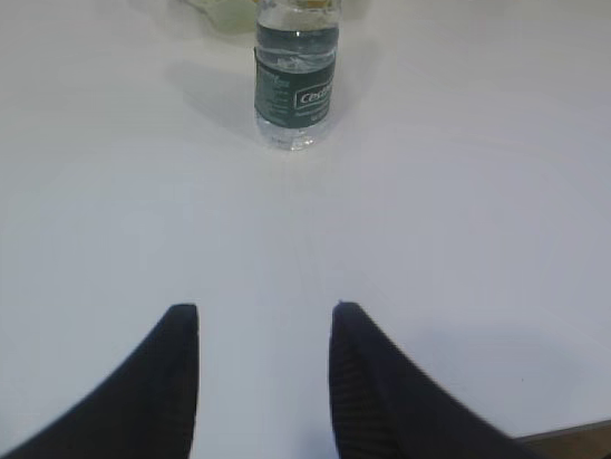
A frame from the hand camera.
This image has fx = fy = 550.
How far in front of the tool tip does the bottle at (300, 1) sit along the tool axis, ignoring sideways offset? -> About 272 mm, forward only.
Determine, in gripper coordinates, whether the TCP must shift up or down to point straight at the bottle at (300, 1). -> Go up.
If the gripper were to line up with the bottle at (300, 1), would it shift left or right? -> Right.
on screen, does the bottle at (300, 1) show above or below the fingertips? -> The bottle at (300, 1) appears above the fingertips in the photo.
